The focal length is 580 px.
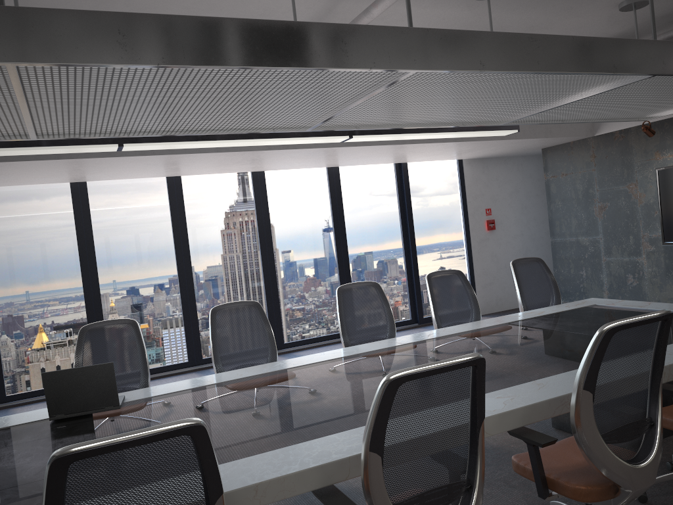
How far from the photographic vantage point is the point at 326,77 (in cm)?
267

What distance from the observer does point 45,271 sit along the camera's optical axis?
23.0 feet

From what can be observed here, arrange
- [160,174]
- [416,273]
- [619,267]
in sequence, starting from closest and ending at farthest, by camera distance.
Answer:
1. [160,174]
2. [619,267]
3. [416,273]

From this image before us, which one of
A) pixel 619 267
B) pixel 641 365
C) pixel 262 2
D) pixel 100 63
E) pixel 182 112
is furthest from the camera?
pixel 619 267

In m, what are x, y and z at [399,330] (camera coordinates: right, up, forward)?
(0.96, -1.19, 8.90)

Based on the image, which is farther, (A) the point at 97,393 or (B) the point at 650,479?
(A) the point at 97,393

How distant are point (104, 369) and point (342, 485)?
5.38 ft

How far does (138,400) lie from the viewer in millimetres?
3451

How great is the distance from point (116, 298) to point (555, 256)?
6384 mm

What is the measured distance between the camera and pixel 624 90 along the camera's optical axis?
3.78 metres

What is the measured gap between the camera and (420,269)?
9.12 metres

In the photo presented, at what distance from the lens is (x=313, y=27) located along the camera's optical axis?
2.43 m

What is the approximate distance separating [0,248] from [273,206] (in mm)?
3386

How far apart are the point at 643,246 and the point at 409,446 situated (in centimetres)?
675

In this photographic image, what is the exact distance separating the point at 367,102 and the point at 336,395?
1.63 metres

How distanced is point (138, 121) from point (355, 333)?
244cm

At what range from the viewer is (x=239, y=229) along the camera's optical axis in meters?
7.99

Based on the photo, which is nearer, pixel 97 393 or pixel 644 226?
pixel 97 393

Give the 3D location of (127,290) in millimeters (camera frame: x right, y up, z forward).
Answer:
(-2652, -479, 7383)

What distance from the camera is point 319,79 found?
2.70 m

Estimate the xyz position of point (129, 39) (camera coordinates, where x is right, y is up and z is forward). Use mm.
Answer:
(-756, 780, 2132)

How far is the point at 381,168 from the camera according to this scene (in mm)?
8921

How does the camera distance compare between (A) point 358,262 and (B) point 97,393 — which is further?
(A) point 358,262
